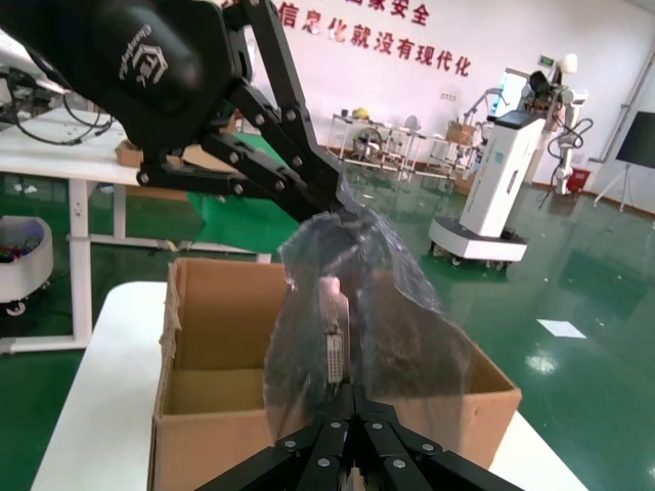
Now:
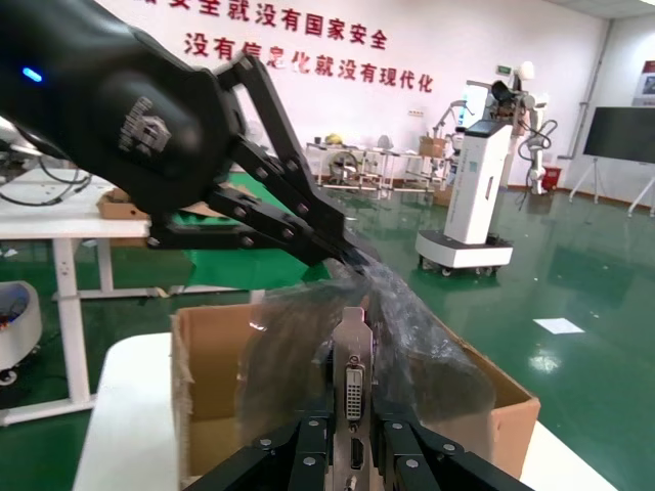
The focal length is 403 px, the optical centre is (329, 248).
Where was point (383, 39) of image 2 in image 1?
[425, 14]
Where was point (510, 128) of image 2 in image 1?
[542, 122]
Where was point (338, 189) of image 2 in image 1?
[359, 165]
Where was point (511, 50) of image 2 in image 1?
[558, 40]
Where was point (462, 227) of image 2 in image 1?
[478, 218]
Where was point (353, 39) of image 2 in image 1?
[394, 11]
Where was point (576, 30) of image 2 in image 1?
[631, 25]
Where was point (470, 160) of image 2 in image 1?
[496, 150]
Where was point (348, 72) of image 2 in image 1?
[384, 45]
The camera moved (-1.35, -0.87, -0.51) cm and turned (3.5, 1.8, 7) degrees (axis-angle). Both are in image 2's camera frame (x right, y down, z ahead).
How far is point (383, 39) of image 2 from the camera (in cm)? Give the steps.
In image 1: (425, 14)
Lens distortion: small
Corrected for the turn = (425, 14) rotated by (-3.5, -1.8, -7) degrees = (382, 38)
Parallax in x = 382 − 383 = -1 px, too small to triangulate
Depth by eye ≈ 618.6 cm
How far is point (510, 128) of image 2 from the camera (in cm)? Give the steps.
In image 1: (542, 122)
Lens distortion: small
Corrected for the turn = (542, 122) rotated by (-3.5, -1.8, -7) degrees = (508, 127)
Parallax in x = 508 − 510 = -2 px, too small to triangulate
Depth by eye ≈ 297.0 cm
